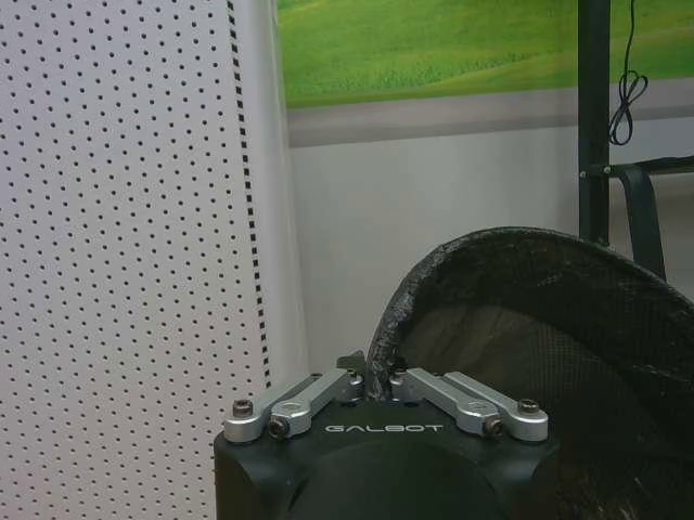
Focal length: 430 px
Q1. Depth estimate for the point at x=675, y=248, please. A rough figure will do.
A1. 1001mm

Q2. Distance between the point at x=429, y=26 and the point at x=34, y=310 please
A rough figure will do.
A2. 885mm

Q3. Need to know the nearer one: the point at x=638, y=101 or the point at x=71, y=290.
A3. the point at x=71, y=290

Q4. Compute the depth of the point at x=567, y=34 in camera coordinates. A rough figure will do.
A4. 928mm

